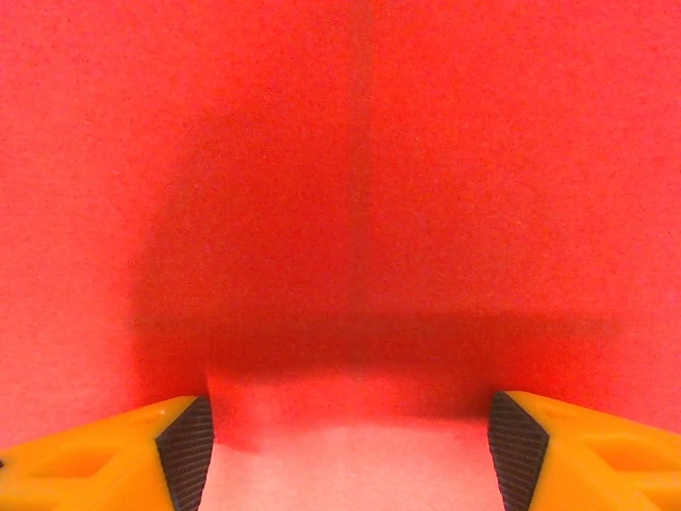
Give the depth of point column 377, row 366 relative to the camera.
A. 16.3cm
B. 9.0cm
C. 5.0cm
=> B.
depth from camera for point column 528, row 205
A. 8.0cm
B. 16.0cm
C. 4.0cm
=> A.
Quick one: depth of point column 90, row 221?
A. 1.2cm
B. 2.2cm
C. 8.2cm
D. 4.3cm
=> C.
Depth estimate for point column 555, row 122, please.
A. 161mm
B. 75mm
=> B.
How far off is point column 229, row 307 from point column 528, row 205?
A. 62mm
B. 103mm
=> A.
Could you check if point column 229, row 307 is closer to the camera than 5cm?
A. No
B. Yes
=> A.
